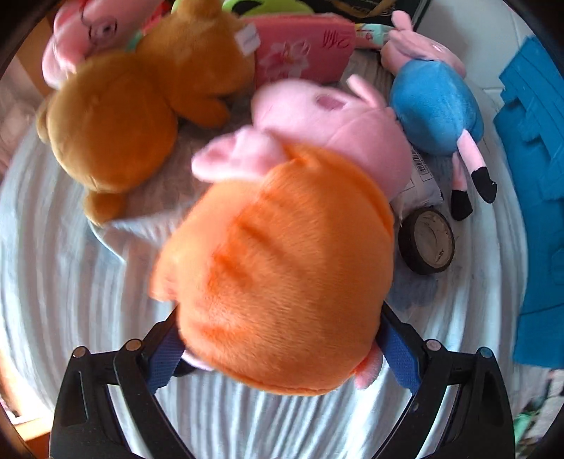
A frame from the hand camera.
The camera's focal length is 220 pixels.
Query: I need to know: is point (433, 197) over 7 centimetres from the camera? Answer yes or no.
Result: yes
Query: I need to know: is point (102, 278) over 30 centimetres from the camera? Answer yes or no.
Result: no
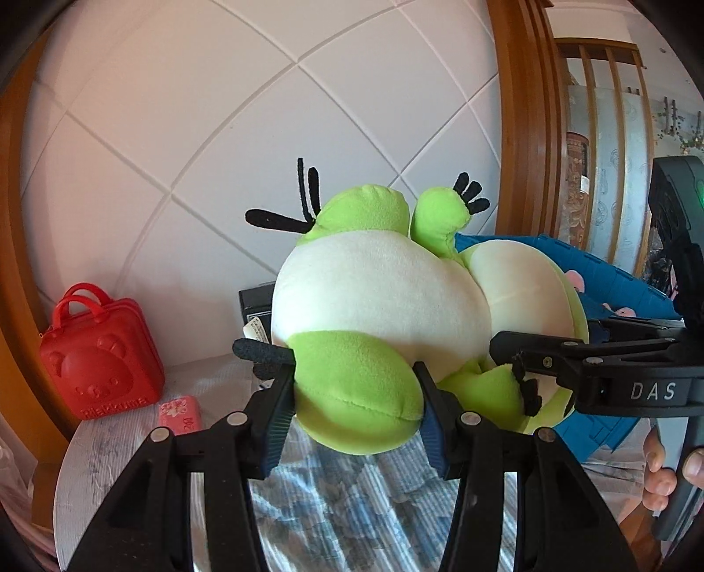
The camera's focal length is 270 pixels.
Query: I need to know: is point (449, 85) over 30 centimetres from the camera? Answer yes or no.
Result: yes
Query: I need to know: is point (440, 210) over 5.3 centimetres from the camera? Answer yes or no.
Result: yes
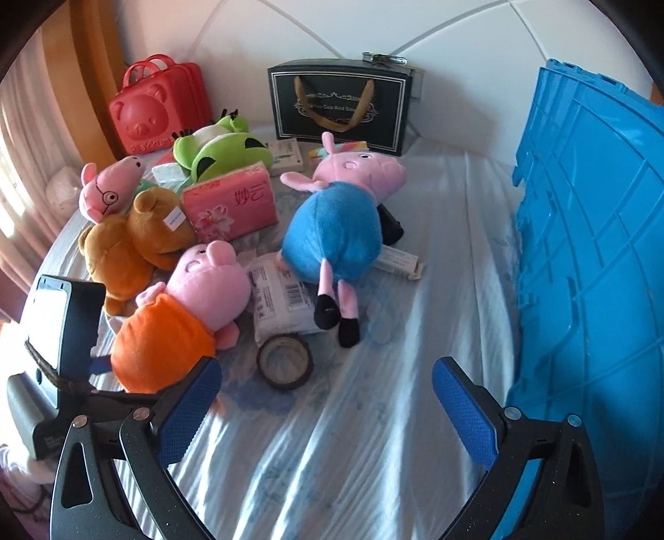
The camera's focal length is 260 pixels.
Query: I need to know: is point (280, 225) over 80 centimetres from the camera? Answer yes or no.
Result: no
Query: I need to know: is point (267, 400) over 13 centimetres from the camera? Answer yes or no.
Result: yes
